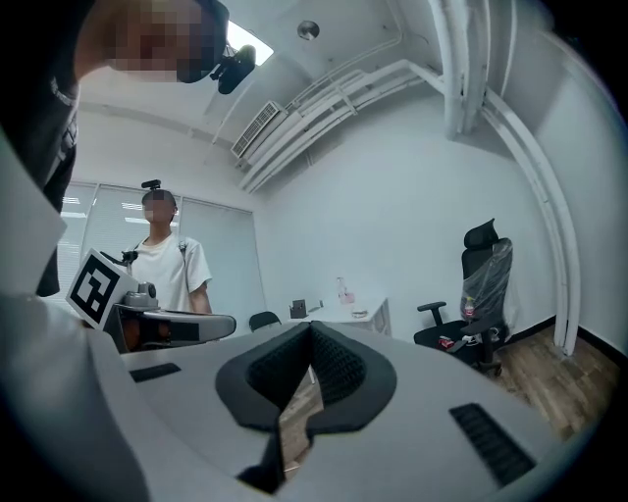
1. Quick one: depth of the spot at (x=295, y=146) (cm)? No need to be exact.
Estimated at 168 cm.
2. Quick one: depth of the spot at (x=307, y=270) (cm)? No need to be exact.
About 191 cm.
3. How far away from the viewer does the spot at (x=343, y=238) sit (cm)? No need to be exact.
It's roughly 161 cm from the lens.
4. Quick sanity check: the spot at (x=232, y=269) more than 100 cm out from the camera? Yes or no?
yes
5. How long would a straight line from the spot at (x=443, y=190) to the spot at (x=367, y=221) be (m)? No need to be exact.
About 0.77 m.
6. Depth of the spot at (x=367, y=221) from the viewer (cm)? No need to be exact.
145 cm, roughly.
